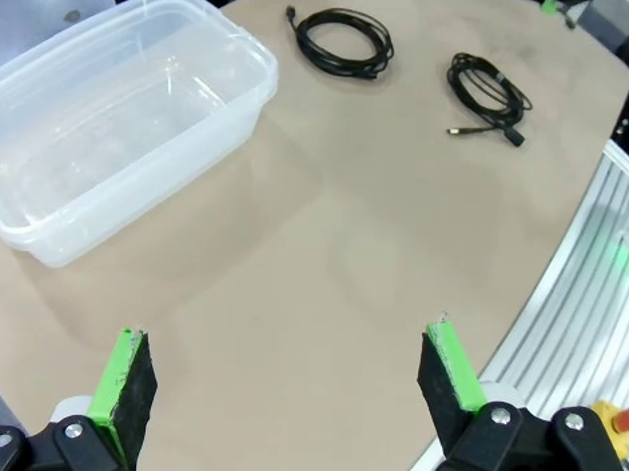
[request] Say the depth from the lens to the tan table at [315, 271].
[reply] Approx. 20.2 inches.
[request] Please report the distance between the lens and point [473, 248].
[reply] Approx. 22.4 inches.
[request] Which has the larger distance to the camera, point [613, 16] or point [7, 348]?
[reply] Point [613, 16].
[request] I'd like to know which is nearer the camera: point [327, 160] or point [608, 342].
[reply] Point [327, 160].
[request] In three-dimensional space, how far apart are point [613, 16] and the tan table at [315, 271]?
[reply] Approx. 143.9 inches.
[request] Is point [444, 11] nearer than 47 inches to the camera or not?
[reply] Yes.
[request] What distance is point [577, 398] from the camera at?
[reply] Approx. 26.1 inches.
